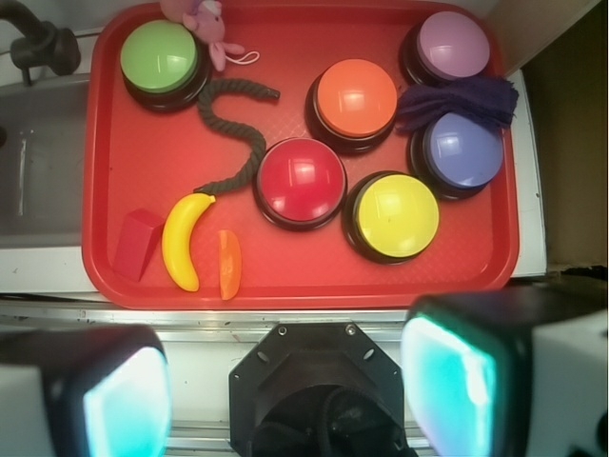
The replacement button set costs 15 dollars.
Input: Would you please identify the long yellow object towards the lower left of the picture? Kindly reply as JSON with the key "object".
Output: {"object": "toy banana"}
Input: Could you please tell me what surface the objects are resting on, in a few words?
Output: A red plastic tray
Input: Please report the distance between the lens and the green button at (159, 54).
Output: 27.1 centimetres.
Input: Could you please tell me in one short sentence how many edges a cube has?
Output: A cube has 12 edges.
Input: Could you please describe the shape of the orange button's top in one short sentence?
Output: The top of the orange button is round.
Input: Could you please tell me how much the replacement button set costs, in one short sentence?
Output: The replacement button set costs 15 dollars.
